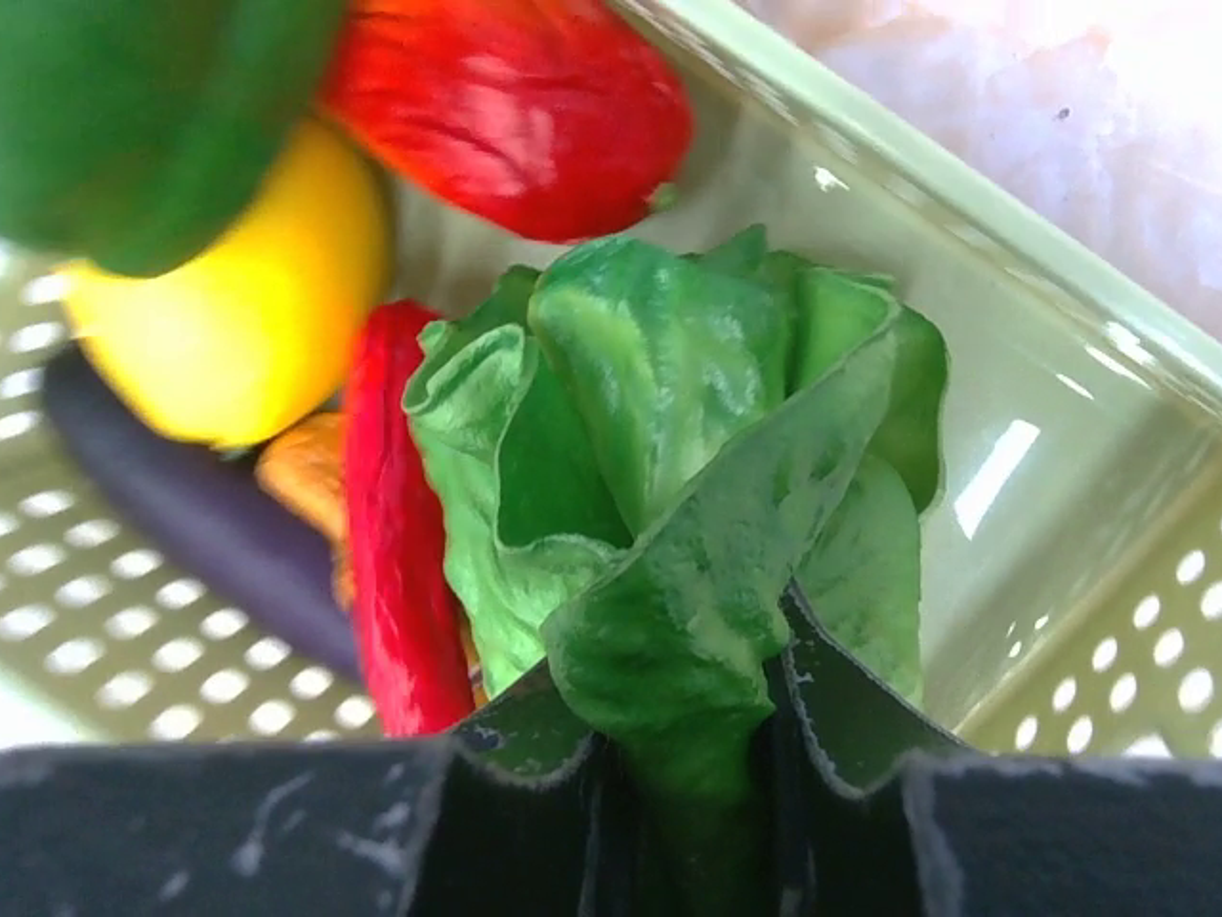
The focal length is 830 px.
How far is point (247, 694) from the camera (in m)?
0.218
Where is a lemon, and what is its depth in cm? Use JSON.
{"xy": [214, 342], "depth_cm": 17.9}
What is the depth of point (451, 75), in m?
0.158
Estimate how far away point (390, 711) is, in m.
0.174
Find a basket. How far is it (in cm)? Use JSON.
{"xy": [1209, 593], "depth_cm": 17.9}
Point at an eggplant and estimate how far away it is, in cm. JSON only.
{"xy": [180, 491], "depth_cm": 20.8}
